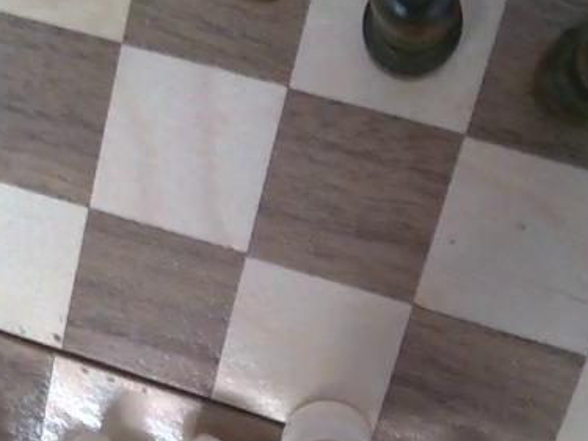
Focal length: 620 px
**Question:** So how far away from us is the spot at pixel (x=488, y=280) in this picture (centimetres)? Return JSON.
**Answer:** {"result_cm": 10.3}

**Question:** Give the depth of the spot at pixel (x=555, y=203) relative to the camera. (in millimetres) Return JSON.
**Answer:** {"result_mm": 100}

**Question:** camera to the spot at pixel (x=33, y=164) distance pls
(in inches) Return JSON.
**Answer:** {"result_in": 4.5}

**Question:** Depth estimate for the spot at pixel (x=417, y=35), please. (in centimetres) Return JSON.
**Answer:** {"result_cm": 8.1}

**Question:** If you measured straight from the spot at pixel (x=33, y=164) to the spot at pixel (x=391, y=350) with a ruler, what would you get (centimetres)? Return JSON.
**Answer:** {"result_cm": 7.3}

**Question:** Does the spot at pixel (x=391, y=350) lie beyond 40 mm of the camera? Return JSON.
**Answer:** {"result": true}

